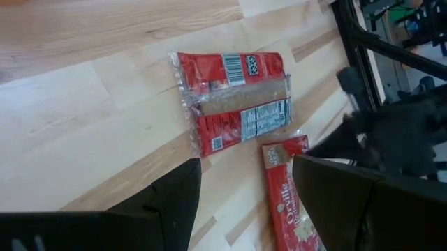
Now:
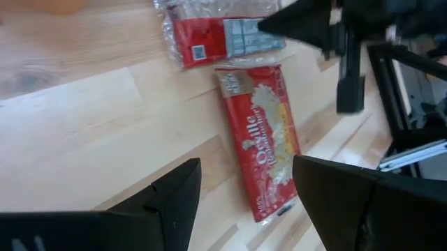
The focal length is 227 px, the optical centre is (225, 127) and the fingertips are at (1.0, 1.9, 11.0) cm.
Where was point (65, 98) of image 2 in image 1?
[20, 95]
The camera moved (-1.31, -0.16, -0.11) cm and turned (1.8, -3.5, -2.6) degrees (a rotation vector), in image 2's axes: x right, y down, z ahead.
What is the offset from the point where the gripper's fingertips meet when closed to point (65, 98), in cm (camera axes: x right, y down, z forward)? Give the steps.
Same point in image 1: (20, 95)
Lens distortion: small
Corrected for the turn = (20, 95) rotated by (-1.8, 3.5, 2.6) degrees = (46, 95)
Parallax in x = 46 - 65 = -19 px
Pixels from centre = 46 - 225 = -179 px
Depth = (focal length * move right - pixels from centre * move ahead) / parallax = (227 * (-1.31) - (-179) * (-0.11)) / (-19) = (-297.37 - 19.69) / (-19) = -317.06 / (-19) = 16.7 cm
Right of the camera = (x - centre x) * depth / focal length = (65 - 225) * 16.7 / 227 = -11.8 cm
Down from the camera = (y - centre y) * depth / focal length = (98 - 127) * 16.7 / 227 = -2.1 cm
Offset = (right, down, depth) - fingertips = (-11.8, -2.1, 16.7) - (1.0, 1.9, 11.0) = (-12.8, -4.0, 5.7) cm
Is that point where the fingertips would close? no
